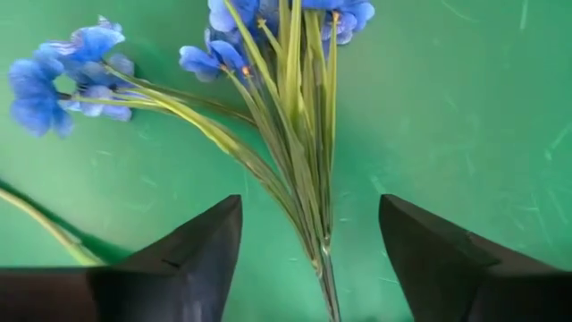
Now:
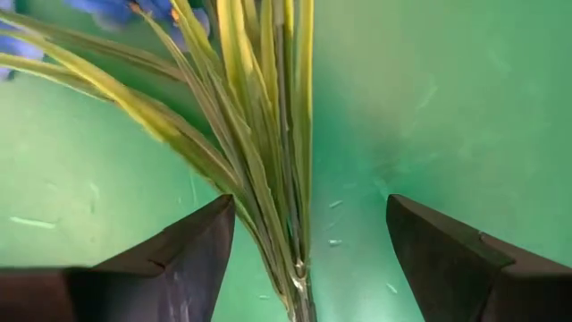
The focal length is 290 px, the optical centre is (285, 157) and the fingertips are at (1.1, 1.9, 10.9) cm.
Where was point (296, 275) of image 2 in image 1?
[324, 245]
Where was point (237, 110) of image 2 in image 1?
[293, 136]
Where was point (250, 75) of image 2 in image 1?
[300, 114]
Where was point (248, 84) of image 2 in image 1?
[299, 120]
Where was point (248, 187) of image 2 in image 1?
[290, 185]
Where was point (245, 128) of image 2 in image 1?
[299, 147]
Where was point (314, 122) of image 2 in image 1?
[335, 143]
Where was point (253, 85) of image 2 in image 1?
[302, 120]
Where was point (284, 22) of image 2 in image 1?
[321, 84]
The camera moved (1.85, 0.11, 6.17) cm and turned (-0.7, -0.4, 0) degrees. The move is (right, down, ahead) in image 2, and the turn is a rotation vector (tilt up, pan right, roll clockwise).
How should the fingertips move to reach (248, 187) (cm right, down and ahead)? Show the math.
In image 1: (290, 185)
Lens distortion: small
Corrected for the turn = (290, 185) rotated by (0.7, 0.4, 0) degrees = (292, 181)
Disparity in x = 292 - 248 = 44 px
Pixels from centre = 292 - 285 = 7 px
Depth = (focal length · move right - pixels from centre · move ahead) / disparity = (290 · 1.85 - 7 · 6.17) / 44 = (536.5 - 43.19) / 44 = 493.31 / 44 = 11.2 cm
Right of the camera = (x - centre x) · depth / focal length = (248 - 285) · 11.2 / 290 = -1.4 cm
Down from the camera = (y - centre y) · depth / focal length = (187 - 157) · 11.2 / 290 = 1.2 cm
From the fingertips = (right, down, depth) - fingertips = (-1.4, 1.2, 11.2) - (1.1, 1.9, 10.9) = (-2.5, -0.7, 0.3) cm
Between the fingers? maybe
